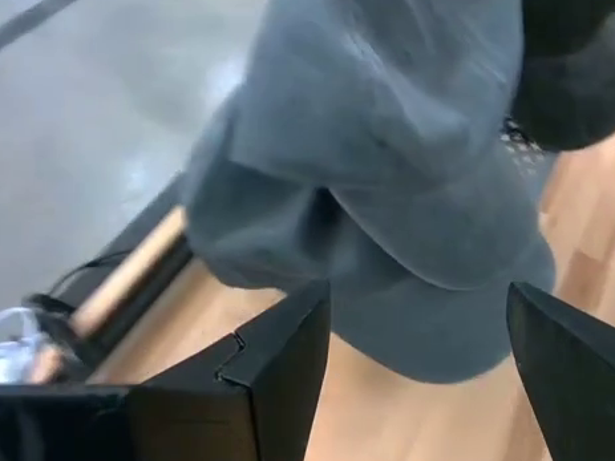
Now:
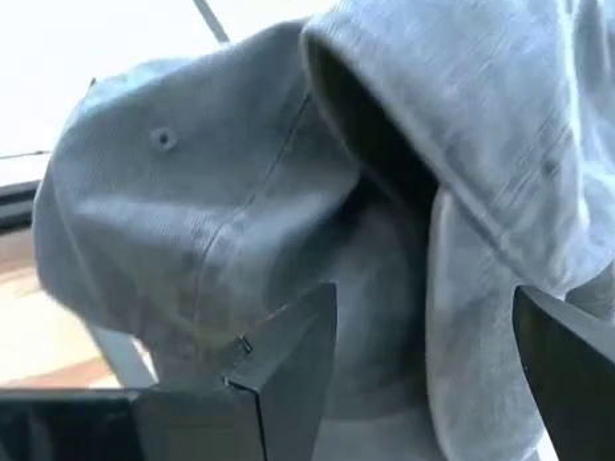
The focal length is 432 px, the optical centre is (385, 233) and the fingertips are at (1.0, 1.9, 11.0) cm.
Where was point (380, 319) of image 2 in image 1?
[367, 256]
